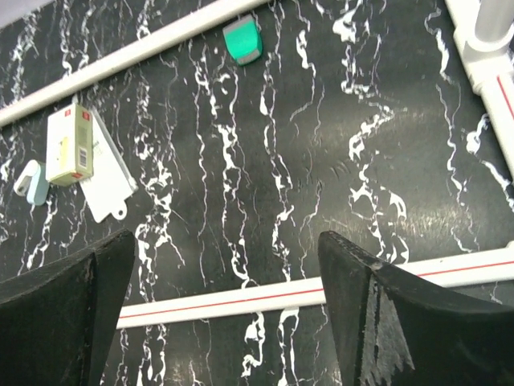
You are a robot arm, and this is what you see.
- How much farther forward along the gripper's axis is the green block than the fingertips?
- 35.6 centimetres.
- Measure the sideways offset of the green block from the jaws.
- 1.0 centimetres to the right.
